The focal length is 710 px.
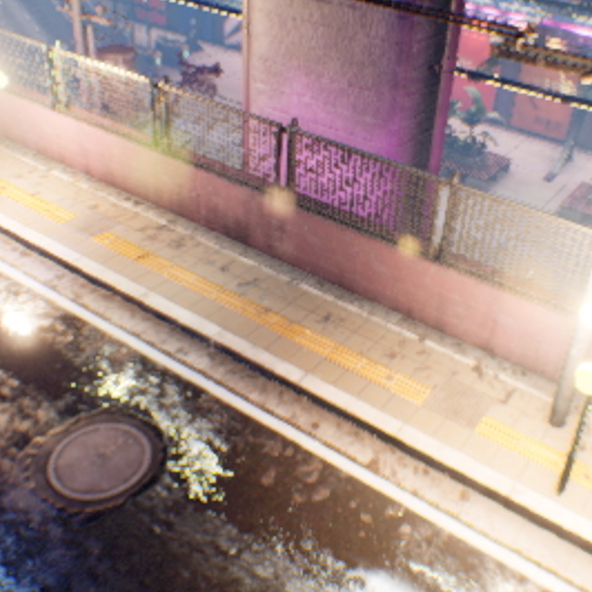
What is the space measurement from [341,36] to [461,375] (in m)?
5.27

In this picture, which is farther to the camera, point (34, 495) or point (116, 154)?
point (116, 154)

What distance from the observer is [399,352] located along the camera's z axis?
30.6ft

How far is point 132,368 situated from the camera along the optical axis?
9.29 meters

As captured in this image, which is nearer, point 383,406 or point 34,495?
point 34,495

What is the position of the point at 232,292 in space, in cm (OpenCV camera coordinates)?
(-86, -10, 1029)

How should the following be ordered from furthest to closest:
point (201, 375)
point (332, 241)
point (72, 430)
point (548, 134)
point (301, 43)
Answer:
point (548, 134)
point (301, 43)
point (332, 241)
point (201, 375)
point (72, 430)

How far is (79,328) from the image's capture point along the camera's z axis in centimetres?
991

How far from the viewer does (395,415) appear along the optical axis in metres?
8.42

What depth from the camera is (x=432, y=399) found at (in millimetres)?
8641

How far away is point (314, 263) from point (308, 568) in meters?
4.62

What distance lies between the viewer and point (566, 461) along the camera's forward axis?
7.24 m

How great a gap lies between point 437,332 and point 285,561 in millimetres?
3803

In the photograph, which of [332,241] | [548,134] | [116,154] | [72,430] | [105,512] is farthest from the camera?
[548,134]

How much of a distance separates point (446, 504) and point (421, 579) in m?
0.93

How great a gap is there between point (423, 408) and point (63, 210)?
22.9ft

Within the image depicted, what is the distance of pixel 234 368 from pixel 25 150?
7.30m

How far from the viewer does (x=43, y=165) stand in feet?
43.9

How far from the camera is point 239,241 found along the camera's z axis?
11336 mm

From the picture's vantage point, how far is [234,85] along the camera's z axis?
35.1 m

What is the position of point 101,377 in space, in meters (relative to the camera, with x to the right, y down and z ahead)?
(-2.35, 0.94, 9.15)

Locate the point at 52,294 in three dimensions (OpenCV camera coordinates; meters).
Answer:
(-3.42, -0.08, 10.50)

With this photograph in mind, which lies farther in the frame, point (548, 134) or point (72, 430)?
point (548, 134)
